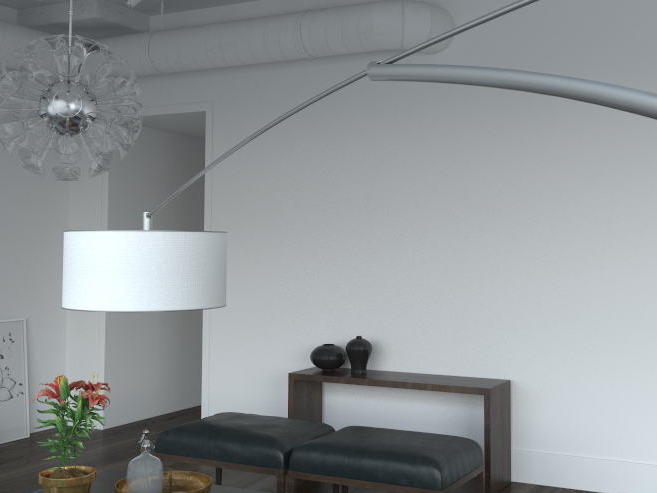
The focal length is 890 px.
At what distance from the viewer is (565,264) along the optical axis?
5309 mm

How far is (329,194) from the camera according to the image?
6.12 m

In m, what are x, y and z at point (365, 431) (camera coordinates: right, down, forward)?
(0.19, 0.95, 4.65)

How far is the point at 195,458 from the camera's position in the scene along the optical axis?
188 inches

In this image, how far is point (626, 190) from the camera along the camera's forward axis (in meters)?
5.13

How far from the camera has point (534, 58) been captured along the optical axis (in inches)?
213

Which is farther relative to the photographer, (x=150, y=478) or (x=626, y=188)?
(x=626, y=188)

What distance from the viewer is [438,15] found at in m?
5.52

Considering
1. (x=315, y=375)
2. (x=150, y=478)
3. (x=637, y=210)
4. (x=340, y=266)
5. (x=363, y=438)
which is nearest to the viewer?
(x=150, y=478)

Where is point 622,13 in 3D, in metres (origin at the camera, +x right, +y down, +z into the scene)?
(1.75, -1.39, 5.13)

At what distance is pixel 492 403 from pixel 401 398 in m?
0.85

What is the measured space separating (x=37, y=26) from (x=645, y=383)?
5.01 meters

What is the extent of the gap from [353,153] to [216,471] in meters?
2.22

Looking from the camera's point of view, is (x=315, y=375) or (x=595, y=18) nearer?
(x=595, y=18)

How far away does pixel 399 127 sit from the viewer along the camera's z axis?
5.86m

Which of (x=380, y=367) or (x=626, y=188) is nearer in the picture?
(x=626, y=188)

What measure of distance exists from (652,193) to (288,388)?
2559mm

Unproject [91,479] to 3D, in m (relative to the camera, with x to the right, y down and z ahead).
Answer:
(-0.88, 0.86, 3.42)

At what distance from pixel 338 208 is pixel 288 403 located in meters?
1.34

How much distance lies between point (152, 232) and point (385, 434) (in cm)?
264

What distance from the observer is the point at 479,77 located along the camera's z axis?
1.12 m

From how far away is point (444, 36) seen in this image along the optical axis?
1.20 meters

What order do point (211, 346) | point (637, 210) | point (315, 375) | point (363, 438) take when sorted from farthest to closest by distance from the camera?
point (211, 346), point (315, 375), point (637, 210), point (363, 438)
